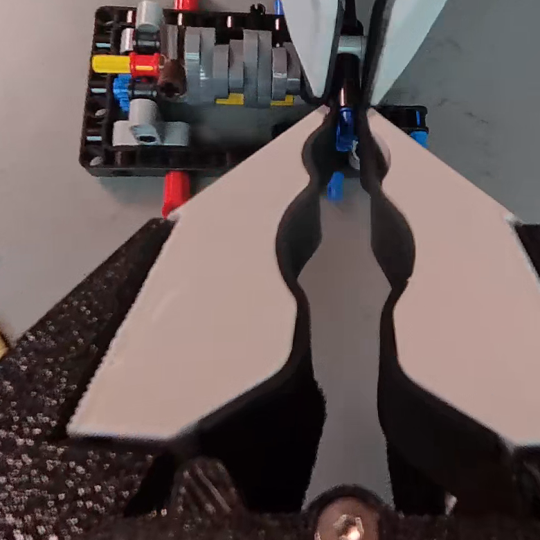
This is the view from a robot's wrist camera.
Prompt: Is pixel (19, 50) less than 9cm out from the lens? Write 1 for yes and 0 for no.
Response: 0

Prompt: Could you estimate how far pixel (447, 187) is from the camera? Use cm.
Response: 10.0cm

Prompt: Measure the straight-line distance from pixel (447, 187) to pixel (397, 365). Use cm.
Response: 4.2cm

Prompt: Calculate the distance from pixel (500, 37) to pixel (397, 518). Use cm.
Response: 18.5cm

